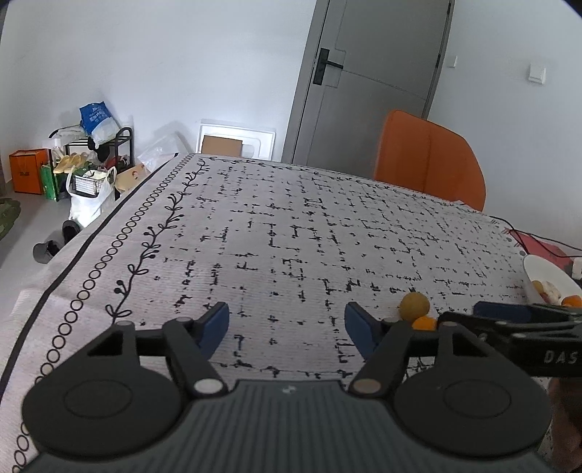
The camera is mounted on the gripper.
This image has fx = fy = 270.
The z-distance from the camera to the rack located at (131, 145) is 148 centimetres.
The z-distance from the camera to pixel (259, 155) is 160 centimetres.
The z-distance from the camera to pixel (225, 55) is 126 centimetres.
